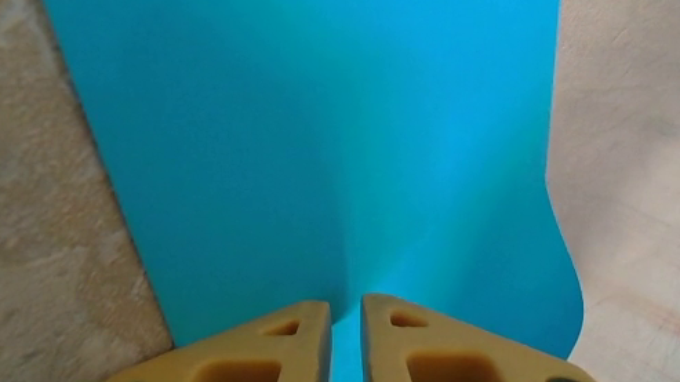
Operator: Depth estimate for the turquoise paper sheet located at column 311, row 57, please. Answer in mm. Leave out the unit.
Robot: 73
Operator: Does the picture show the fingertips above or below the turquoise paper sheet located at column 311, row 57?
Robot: below
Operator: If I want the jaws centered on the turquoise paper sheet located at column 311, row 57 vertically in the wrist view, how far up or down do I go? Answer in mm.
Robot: up by 48
